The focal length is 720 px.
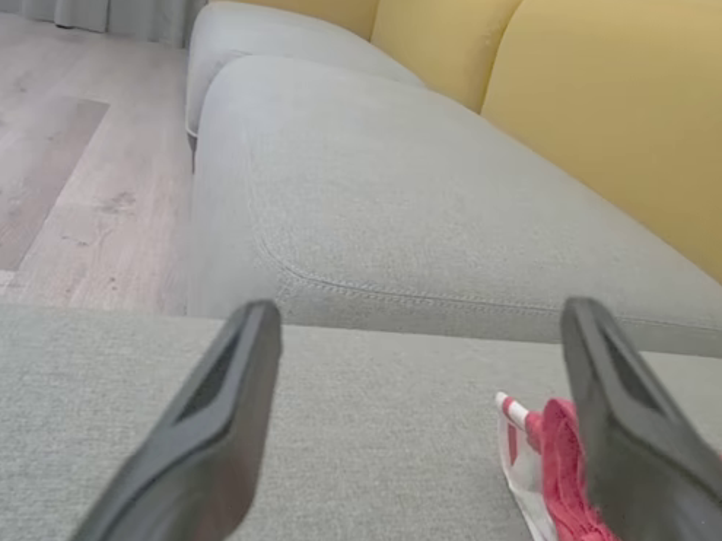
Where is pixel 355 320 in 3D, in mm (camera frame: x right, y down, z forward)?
(-4, 40, 573)

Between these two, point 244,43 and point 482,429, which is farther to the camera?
point 244,43

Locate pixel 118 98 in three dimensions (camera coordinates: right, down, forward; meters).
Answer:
(-0.755, -0.541, 2.289)

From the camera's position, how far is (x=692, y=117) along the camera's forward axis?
0.939 metres

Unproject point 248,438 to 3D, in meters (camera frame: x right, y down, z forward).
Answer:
(-0.013, 0.020, 0.085)

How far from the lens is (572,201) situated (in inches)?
34.31

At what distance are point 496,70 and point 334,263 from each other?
115.5 centimetres

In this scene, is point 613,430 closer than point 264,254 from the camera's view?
Yes

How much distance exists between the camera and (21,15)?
3.239 meters

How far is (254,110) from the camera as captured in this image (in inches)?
40.97

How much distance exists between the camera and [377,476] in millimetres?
284

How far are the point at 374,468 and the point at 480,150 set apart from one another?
0.786m

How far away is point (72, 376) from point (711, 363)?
41.6 centimetres

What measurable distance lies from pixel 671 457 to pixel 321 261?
1.729 ft

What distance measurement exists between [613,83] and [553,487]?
3.321 feet

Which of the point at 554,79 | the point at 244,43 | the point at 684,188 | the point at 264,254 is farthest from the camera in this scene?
the point at 244,43

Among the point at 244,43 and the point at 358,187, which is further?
the point at 244,43

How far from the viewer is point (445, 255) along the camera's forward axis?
63.3 cm

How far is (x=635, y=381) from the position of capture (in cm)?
8.6

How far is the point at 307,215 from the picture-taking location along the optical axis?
0.657 m

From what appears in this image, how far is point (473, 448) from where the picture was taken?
1.029 ft

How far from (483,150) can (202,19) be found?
1552 mm

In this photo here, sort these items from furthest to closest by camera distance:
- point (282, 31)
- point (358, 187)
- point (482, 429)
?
1. point (282, 31)
2. point (358, 187)
3. point (482, 429)
